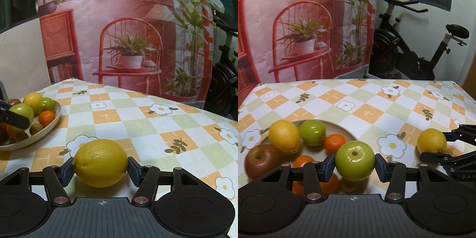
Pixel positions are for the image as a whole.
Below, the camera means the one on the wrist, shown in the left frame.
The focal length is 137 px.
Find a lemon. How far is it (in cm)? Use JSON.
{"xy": [100, 163], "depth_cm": 11.4}
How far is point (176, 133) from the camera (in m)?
0.226
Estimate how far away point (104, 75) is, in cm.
81.8
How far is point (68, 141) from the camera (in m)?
0.237
